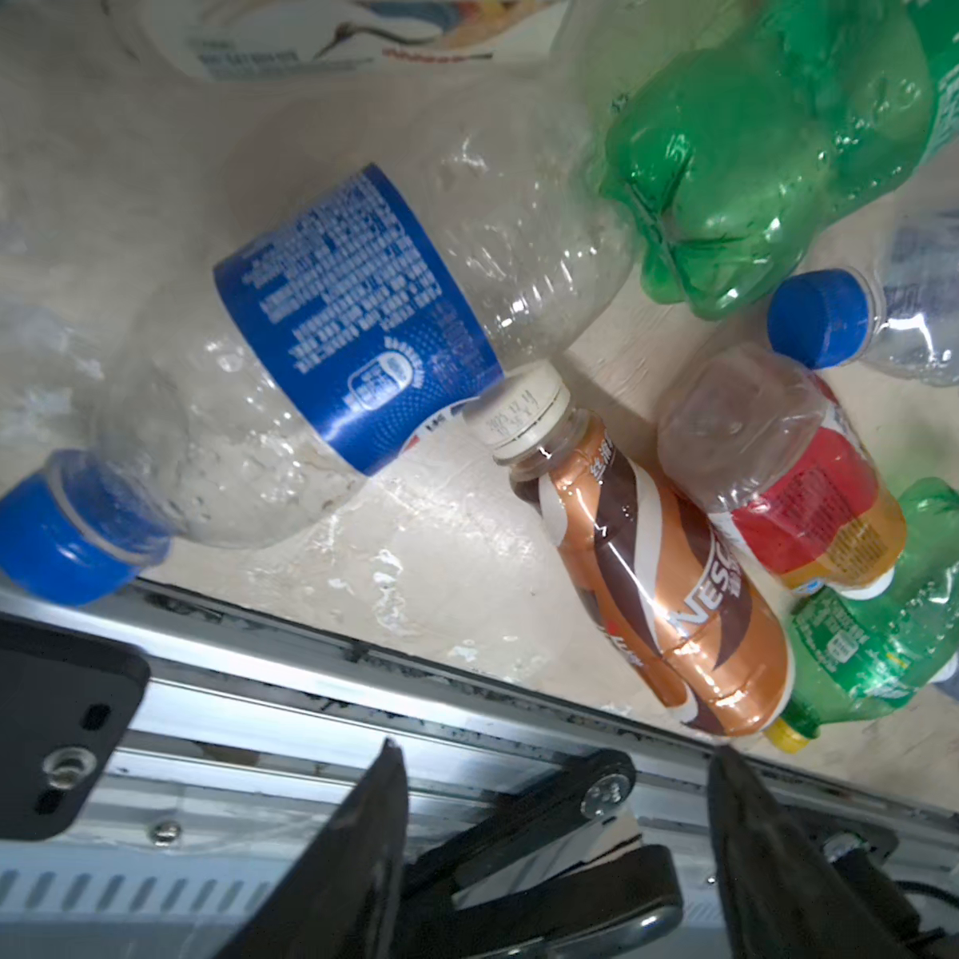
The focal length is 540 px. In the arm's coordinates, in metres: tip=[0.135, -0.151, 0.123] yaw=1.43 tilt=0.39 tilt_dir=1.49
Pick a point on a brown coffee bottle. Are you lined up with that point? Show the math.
Brown coffee bottle: pixel (657, 582)
Where the gripper would land: (427, 479)
Error right in the image ≈ 0.063 m
Error up in the image ≈ -0.022 m
Image right, in the arm's axes = (cos(yaw), sin(yaw)) = (cos(1.43), sin(1.43)) = (0.140, 0.990)
Image up, in the arm's axes = (-sin(yaw), cos(yaw)) = (-0.990, 0.140)
Move = error right × image right + error up × image up = 0.063 × (0.140, 0.990) + (-0.022) × (-0.990, 0.140) = (0.031, 0.059) m
New position = tip + move = (0.135, -0.151) + (0.031, 0.059) = (0.166, -0.092) m
Distance to move = √(0.031² + 0.059²) = 0.067 m
Lined up (within 0.02 m)? 0.067 ≥ 0.02, so no
